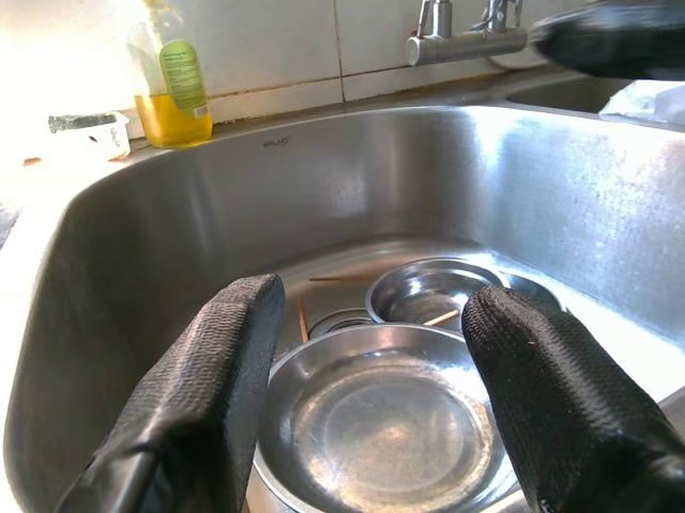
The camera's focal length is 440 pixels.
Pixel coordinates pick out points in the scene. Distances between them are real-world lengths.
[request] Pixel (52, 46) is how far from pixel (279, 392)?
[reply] 40.6 centimetres
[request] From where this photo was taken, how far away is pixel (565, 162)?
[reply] 42.5 centimetres
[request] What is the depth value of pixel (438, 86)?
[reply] 62.7 centimetres
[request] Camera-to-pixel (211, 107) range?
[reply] 51.1 centimetres
